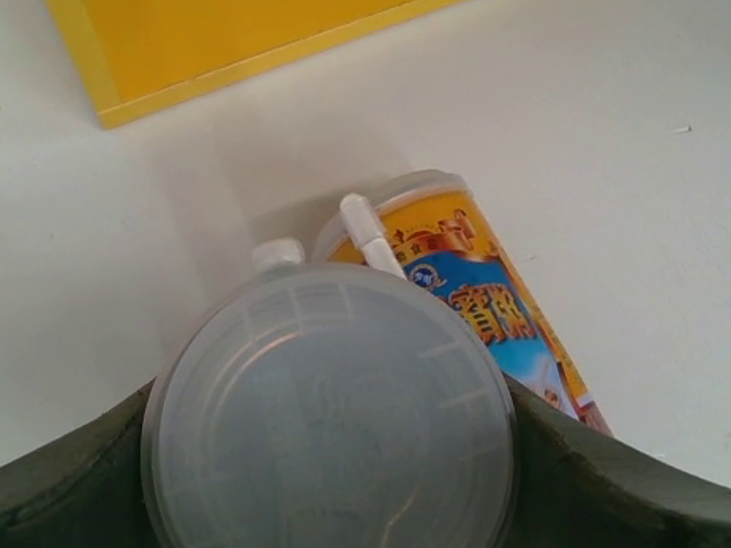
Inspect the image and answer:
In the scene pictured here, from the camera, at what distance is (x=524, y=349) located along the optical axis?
0.637ft

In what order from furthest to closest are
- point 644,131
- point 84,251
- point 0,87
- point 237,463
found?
point 644,131 → point 0,87 → point 84,251 → point 237,463

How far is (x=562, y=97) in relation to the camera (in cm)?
31.8

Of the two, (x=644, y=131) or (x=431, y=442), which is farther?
(x=644, y=131)

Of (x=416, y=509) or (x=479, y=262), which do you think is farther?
(x=479, y=262)

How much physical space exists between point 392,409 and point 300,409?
16 mm

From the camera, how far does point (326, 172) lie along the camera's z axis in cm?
28.5

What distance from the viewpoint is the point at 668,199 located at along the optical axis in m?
0.302

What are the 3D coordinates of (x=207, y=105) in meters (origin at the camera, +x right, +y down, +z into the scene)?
(-0.075, -0.079, 0.292)

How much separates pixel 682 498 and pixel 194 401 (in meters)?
0.074

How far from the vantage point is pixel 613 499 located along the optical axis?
7.4 centimetres

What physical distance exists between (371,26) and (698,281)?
0.200 m

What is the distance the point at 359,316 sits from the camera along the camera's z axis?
0.361ft

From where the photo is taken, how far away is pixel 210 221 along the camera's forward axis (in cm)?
26.9

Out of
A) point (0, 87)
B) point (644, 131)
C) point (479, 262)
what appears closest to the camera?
point (479, 262)

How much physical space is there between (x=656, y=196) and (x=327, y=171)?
0.519ft

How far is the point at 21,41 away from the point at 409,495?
11.69 inches

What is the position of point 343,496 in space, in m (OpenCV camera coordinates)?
(-0.004, 0.038, 0.102)

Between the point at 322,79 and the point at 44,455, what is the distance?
24.8 centimetres

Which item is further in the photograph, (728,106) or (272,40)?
(728,106)

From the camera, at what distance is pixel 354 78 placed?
307 mm

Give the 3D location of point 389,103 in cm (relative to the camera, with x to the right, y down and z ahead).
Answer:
(1.1, -8.3, 30.4)

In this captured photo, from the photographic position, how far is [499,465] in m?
0.106
